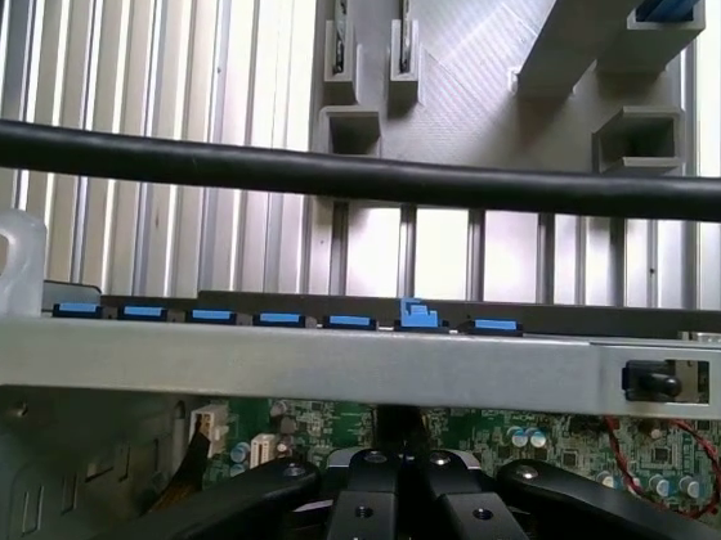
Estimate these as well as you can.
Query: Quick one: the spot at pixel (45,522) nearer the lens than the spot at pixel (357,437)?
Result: yep
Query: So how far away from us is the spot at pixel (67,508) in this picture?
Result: 16.8 cm
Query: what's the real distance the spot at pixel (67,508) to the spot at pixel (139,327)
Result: 9.5 cm
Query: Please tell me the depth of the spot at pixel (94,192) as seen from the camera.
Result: 30.6 cm
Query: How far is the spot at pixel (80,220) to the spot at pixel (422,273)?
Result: 20.7 cm
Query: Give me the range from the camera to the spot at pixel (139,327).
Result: 12.2 cm
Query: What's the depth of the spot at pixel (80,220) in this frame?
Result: 30.3 cm
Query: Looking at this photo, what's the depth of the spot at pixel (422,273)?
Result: 29.1 cm
